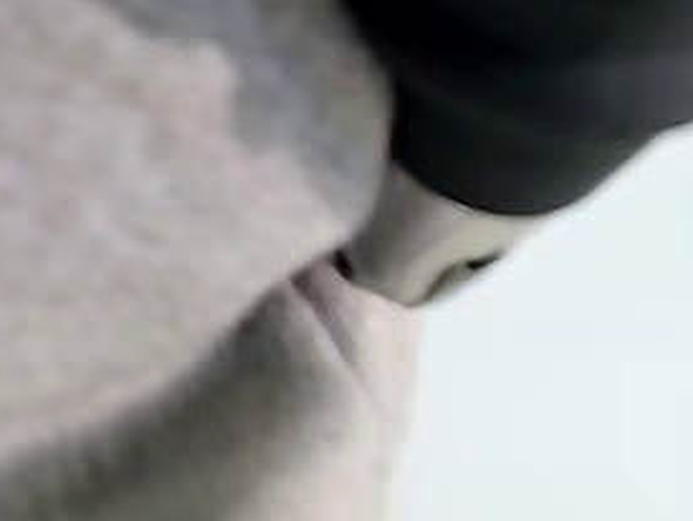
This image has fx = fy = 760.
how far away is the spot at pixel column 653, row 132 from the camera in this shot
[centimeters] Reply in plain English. I'd estimate 7.8 cm.
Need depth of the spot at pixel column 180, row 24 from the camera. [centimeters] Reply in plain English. 6.5 cm from the camera.
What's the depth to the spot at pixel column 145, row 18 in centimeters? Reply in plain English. Approximately 6.3 cm.
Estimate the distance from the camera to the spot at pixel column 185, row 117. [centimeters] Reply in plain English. I'd estimate 6.9 cm.
